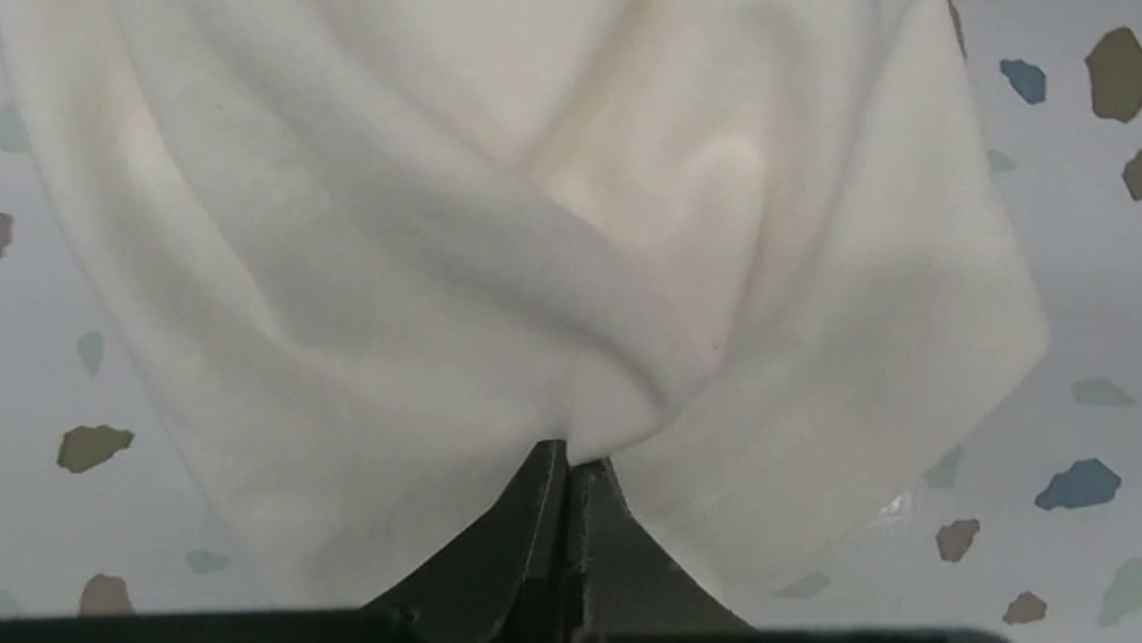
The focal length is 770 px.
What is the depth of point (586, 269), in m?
0.132
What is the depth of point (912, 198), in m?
0.147
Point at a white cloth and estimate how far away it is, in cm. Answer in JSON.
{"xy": [446, 162], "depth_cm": 12.7}
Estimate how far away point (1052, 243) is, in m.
0.161
